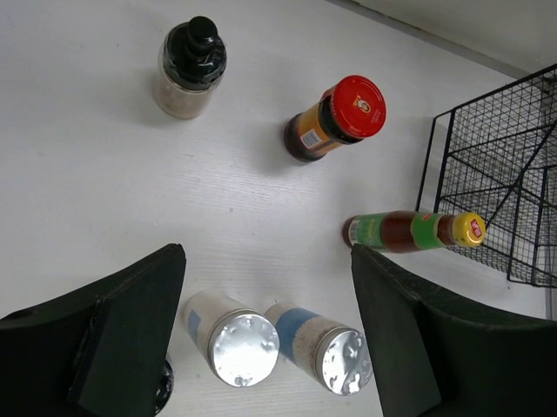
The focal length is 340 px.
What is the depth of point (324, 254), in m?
0.47
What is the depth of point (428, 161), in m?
0.56
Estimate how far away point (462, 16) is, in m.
0.56
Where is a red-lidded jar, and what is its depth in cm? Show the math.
Position in the image: (349, 115)
Edges: (322, 97), (345, 143)
Span in the image = √((345 - 322)² + (143 - 97)²) = 51 px
Real span ≈ 5.4 cm
Distance from the camera = focal length · real span / span in the image = 340 · 5.4 / 51 = 36.0 cm
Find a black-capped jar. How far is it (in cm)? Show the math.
Position in the image: (192, 56)
Edges: (160, 52), (219, 81)
Span in the image = √((219 - 160)² + (81 - 52)²) = 66 px
Real span ≈ 5.8 cm
Distance from the camera = focal length · real span / span in the image = 340 · 5.8 / 66 = 29.9 cm
